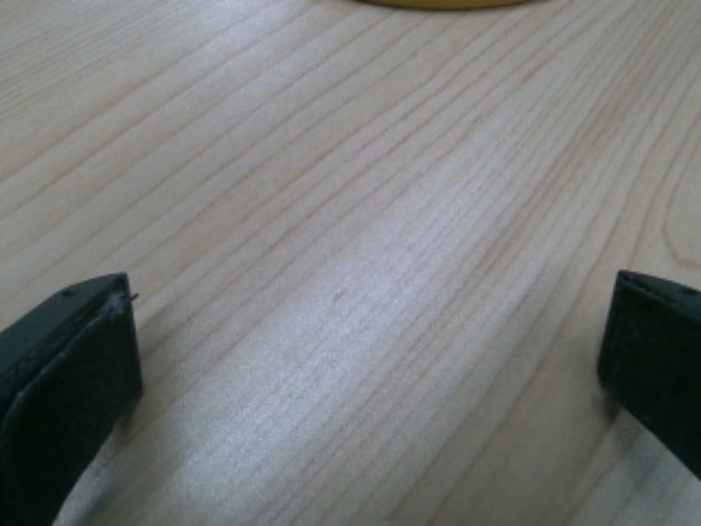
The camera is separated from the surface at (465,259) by 10.9 cm.
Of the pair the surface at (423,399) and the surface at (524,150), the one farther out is the surface at (524,150).
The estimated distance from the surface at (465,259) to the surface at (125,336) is 7.2 cm.
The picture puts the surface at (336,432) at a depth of 9.2 cm.
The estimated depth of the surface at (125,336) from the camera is 7.7 cm.
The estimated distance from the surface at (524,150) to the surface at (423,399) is 7.0 cm.
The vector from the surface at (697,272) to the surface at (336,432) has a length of 8.8 cm.
